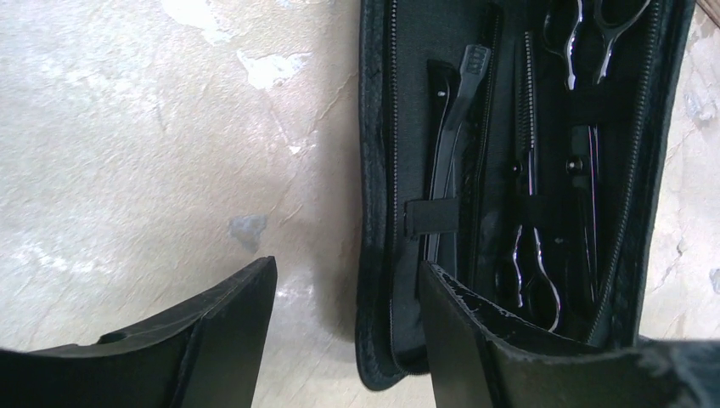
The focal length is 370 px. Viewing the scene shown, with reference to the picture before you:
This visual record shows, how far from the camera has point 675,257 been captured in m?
0.299

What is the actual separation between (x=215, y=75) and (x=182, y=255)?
75 mm

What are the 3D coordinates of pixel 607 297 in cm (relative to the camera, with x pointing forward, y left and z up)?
(13.8, -9.2, -3.5)

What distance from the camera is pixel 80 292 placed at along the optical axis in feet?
0.462

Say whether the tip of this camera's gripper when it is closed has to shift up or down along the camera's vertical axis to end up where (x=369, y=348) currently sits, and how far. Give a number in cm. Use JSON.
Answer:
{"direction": "down", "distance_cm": 3.9}

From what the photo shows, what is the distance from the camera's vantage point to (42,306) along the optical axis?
13.7 cm

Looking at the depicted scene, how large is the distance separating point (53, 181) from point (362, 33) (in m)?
0.127

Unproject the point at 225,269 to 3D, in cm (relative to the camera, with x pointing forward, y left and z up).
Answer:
(16.1, 6.2, -2.8)

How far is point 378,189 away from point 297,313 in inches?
2.95

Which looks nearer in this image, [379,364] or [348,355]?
[379,364]

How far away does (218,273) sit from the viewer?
160 mm

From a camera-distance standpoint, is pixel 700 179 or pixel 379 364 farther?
pixel 700 179

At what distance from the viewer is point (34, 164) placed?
0.128 m

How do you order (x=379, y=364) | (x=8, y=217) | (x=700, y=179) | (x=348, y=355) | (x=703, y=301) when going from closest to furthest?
(x=8, y=217) < (x=379, y=364) < (x=348, y=355) < (x=700, y=179) < (x=703, y=301)

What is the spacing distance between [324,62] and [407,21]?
0.039 meters

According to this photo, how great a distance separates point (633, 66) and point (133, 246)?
20.4cm

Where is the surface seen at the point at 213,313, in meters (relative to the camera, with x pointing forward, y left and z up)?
(0.088, 0.037, -0.026)

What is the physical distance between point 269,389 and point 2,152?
14.4 centimetres

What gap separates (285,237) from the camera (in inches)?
6.63

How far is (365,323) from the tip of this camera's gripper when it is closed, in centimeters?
3.2

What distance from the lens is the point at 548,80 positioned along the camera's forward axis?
0.166 meters

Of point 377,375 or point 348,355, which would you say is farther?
point 348,355

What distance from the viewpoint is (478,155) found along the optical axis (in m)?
0.180

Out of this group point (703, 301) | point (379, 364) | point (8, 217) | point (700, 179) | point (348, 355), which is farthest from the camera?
point (703, 301)

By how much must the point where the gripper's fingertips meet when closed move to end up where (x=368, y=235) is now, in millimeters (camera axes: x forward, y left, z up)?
(7, -9, 13)

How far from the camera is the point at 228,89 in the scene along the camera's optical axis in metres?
0.148

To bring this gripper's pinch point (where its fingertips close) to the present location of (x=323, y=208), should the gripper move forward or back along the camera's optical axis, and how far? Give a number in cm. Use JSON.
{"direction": "forward", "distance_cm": 2.5}
